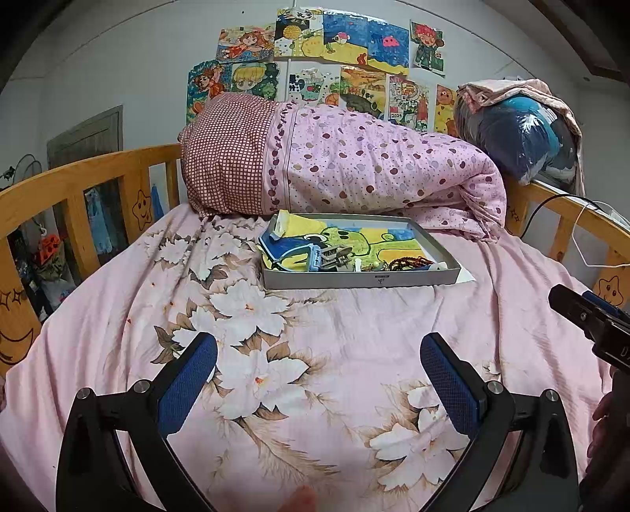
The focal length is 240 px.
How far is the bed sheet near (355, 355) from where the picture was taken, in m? 0.255 metres
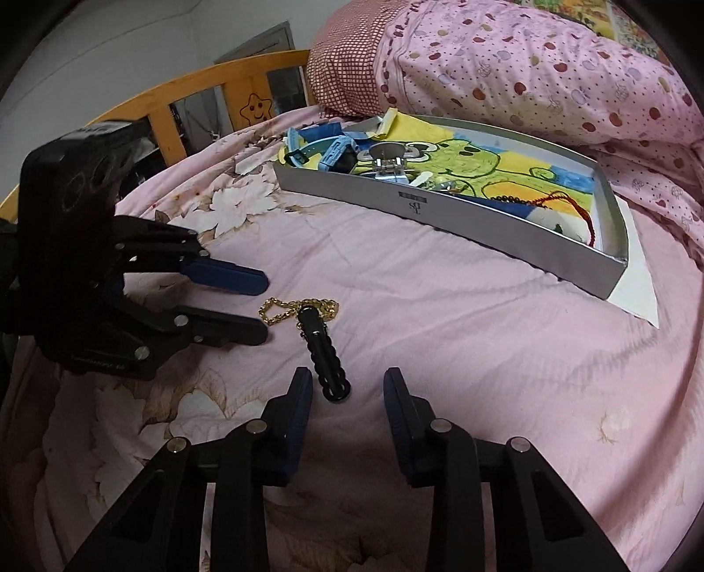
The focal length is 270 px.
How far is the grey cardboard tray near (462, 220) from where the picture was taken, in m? 0.169 metres
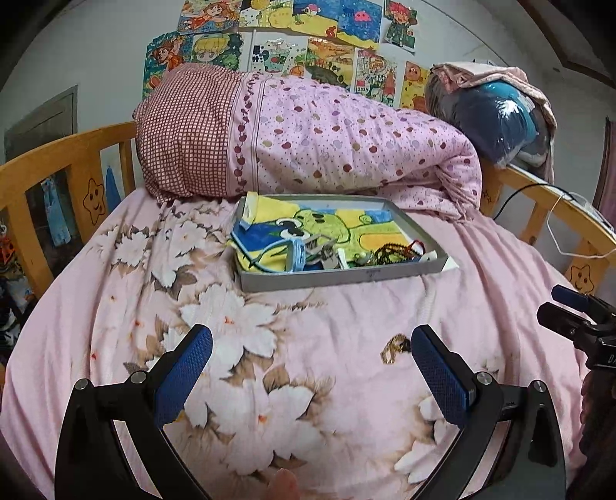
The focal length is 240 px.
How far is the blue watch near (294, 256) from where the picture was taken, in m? 0.307 metres
